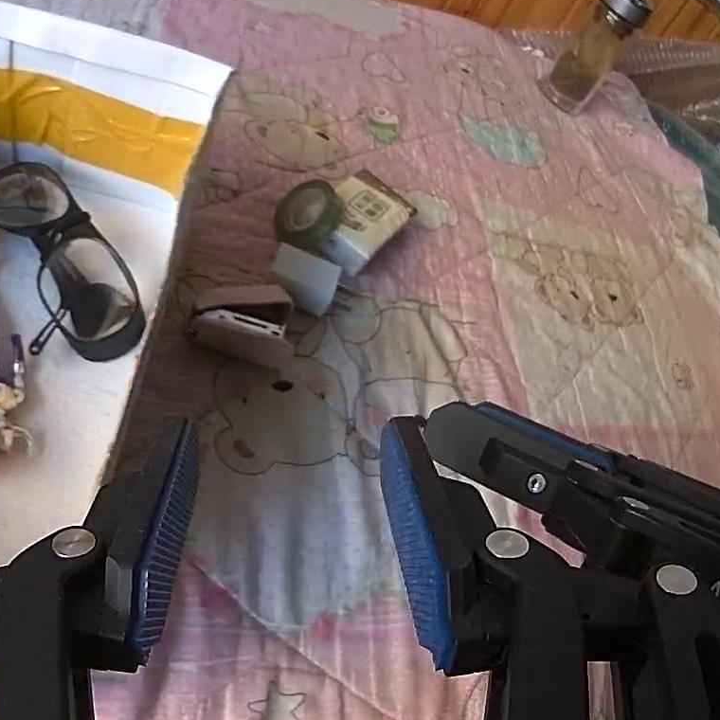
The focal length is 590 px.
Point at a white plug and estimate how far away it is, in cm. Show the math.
Location: (314, 279)
Opposite edges: (271, 268), (334, 293)
Span in pixels = √((334 − 271)² + (293 − 268)²) = 68 px
Real span ≈ 4.1 cm
Depth = focal length × real span / span in pixels = 590 × 4.1 / 68 = 35.6 cm
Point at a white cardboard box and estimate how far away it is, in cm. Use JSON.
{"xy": [65, 51], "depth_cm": 28.3}
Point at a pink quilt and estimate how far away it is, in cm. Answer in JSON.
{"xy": [577, 260], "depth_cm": 48.8}
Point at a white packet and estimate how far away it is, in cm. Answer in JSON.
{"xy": [373, 219], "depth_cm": 39.4}
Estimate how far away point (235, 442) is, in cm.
30.2
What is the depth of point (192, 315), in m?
0.327
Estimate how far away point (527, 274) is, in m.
0.451
